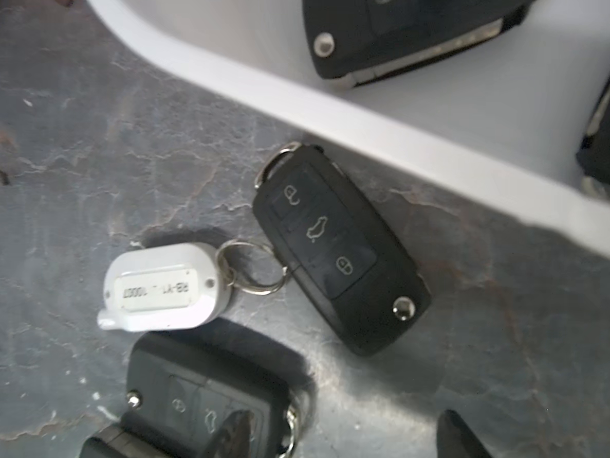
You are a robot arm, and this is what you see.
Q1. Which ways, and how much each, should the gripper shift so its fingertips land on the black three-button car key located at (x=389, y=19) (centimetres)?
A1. 1.2 centimeters right, 9.2 centimeters up, 4.9 centimeters forward.

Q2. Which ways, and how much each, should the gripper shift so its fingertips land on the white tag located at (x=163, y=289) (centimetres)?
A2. 6.9 centimeters left, 0.9 centimeters up, 4.3 centimeters forward.

